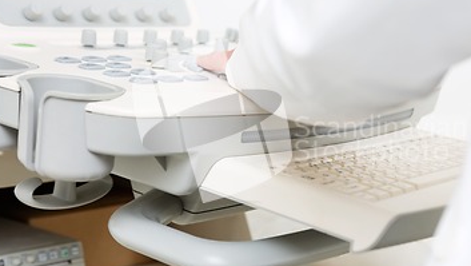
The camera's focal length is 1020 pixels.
Q: distance between the probe holder cradle at (60, 141) and the gray handle at (211, 251)? Round it. 21 centimetres
What's the z-distance of the keyboard from the camera? Round it. 114 centimetres
Not the pixel distance, the real one: how far is the spot at pixel (172, 242) from the keyboard at (384, 166)? Round it. 25 centimetres
Give an estimate of the distance between the spot at pixel (462, 16) and the spot at pixel (362, 60). Round it. 9 centimetres
The spot at pixel (382, 215) or the probe holder cradle at (60, 141): which one is farther away from the camera? the probe holder cradle at (60, 141)
Is the gray handle at (211, 251) more than 200 centimetres from where the picture was taken? no
Which sits in front relative to the camera, the spot at pixel (462, 16) or the spot at pixel (172, 242)? the spot at pixel (462, 16)
